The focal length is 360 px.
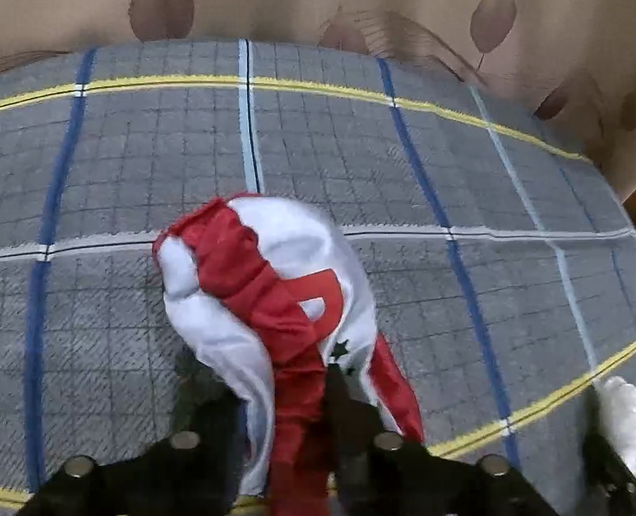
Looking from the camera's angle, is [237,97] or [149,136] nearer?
[149,136]

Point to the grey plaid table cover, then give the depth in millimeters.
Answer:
[60, 226], 132 millimeters

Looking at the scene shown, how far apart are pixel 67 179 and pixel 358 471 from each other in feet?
0.58

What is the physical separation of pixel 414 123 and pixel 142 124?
0.585 ft

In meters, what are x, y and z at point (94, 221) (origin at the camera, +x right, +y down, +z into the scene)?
(-0.101, -0.018, 0.138)

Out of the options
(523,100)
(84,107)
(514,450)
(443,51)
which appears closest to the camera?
(514,450)

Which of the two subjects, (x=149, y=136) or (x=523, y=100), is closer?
(x=149, y=136)

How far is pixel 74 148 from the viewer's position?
151 millimetres

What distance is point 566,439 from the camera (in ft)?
0.49

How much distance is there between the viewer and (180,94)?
0.18 meters

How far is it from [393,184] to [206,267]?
0.13 metres

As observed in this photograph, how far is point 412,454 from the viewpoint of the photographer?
0.07 meters

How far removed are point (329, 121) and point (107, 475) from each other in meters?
0.21

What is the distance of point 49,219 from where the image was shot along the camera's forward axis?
0.432ft

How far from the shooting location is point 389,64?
0.25m

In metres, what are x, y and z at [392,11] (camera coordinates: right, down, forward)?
(0.062, -0.192, 0.223)

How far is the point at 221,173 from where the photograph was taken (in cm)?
16.9

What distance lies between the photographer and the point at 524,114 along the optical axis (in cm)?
32.5
